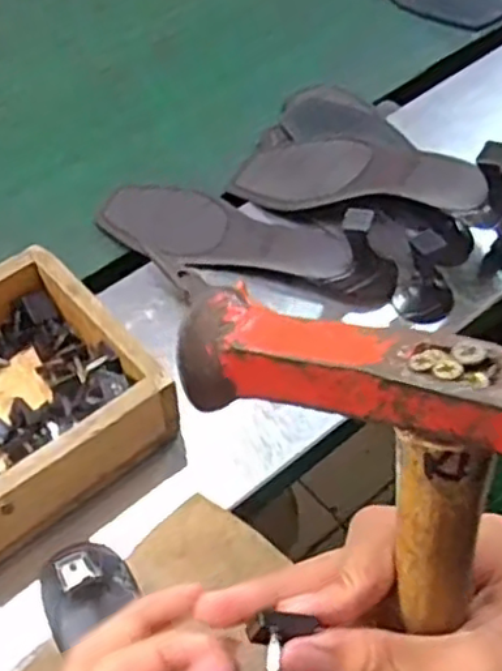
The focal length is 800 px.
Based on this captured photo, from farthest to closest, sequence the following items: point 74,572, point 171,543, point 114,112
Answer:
point 114,112 → point 171,543 → point 74,572

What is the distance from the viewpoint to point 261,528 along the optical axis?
1.519 ft

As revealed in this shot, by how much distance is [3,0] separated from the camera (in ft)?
2.765

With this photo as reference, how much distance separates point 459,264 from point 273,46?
0.327m

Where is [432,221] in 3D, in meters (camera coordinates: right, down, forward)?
(0.138, -0.085, 0.617)

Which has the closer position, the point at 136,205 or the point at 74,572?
the point at 74,572

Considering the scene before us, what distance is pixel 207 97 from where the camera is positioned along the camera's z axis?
763mm

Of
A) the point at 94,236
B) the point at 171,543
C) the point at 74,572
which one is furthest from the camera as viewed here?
the point at 94,236

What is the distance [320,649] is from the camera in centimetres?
23.4

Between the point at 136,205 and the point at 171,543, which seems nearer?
the point at 171,543

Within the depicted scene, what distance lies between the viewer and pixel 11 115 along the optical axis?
755 millimetres

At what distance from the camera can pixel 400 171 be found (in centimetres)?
60.3

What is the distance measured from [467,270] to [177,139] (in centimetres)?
27.9

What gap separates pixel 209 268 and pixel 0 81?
0.333 m

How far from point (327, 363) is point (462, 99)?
0.608 m

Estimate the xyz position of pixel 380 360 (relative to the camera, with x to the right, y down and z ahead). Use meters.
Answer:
(0.033, 0.007, 0.202)

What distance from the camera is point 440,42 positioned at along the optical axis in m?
0.817

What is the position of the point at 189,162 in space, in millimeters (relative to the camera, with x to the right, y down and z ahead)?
(-52, -147, 709)

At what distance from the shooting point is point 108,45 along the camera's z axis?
0.805 meters

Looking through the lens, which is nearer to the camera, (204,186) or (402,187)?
(402,187)

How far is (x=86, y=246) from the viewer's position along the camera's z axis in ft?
2.113

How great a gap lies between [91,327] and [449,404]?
36.2 cm

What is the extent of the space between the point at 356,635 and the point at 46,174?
0.553m
